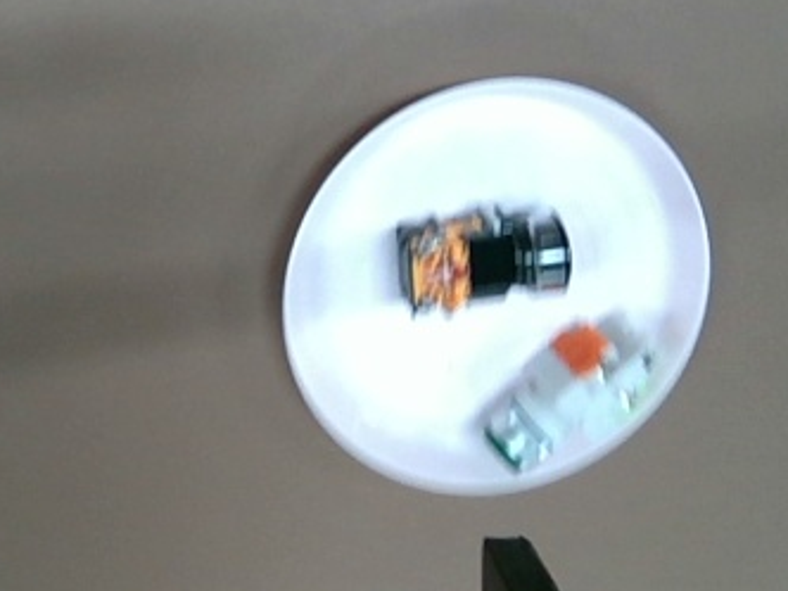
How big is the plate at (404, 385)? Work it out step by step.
Physical span ≈ 18.6 cm
Edge pixels: (286, 287), (708, 287)
Apparent span = 708 − 286 = 422 px
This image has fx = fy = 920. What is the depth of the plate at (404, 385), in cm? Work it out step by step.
Depth = focal length × physical span ÷ apparent span = 920 × 18.6 ÷ 422 = 40.5 cm
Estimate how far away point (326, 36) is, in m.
0.368
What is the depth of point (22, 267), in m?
0.382
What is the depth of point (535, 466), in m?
0.406
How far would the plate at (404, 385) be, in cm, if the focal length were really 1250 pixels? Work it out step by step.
Depth = focal length × physical span ÷ apparent span = 1250 × 18.6 ÷ 422 = 55.1 cm
